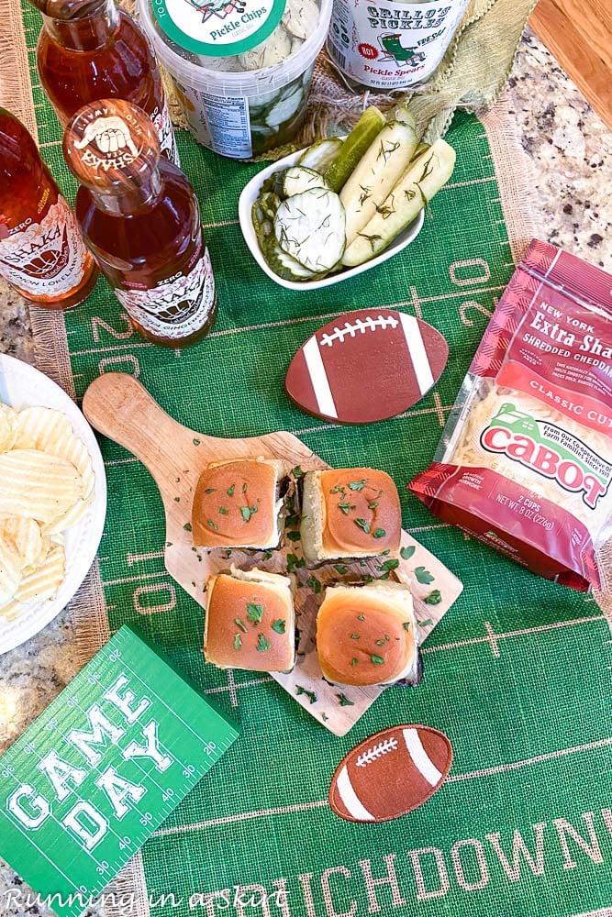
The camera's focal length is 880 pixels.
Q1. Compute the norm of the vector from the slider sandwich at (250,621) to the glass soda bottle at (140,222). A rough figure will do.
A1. 9 inches

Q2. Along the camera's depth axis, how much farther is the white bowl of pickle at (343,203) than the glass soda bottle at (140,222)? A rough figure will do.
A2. 5 inches

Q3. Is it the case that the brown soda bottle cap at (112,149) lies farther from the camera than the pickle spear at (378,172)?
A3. nope

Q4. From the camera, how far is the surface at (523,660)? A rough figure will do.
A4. 23 inches

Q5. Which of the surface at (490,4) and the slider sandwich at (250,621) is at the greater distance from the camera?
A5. the surface at (490,4)

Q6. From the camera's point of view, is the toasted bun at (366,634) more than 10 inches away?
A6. yep

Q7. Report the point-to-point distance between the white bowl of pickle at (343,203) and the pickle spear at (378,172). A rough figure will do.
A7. 1 inch

